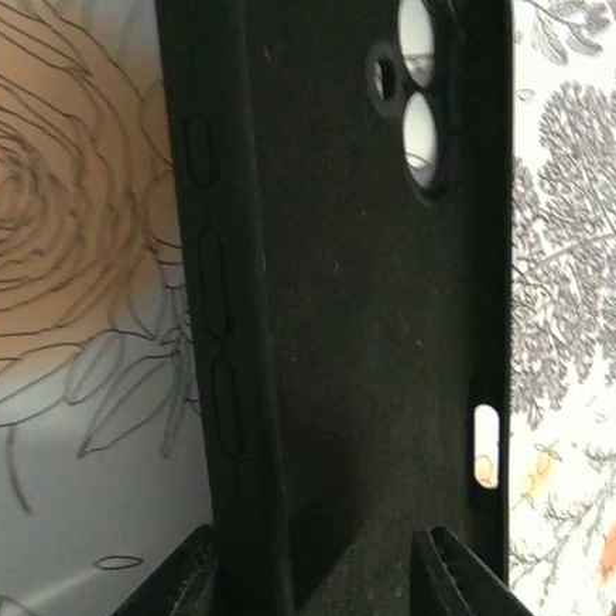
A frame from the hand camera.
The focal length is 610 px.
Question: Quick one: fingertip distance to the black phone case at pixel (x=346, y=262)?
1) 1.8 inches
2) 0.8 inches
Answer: 1

